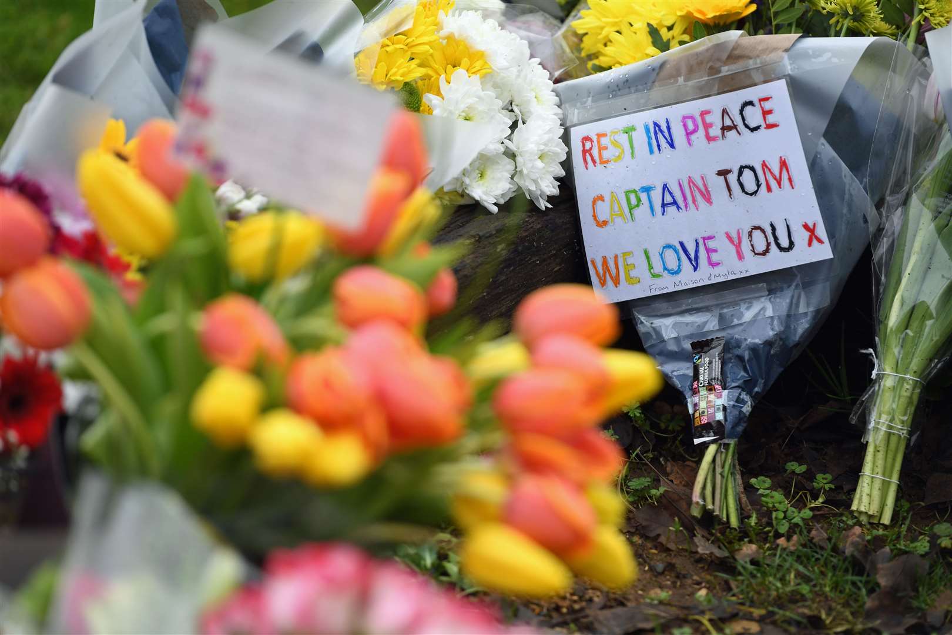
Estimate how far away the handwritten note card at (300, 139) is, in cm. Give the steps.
Edges: (182, 87), (377, 165)
True size ≈ 13.1 cm
Apparent size = √((377 - 182)² + (165 - 87)²) = 210 px
Focal length ≈ 3330 px
Depth = focal length × true size / apparent size = 3330 × 13.1 / 210 = 207.7 cm
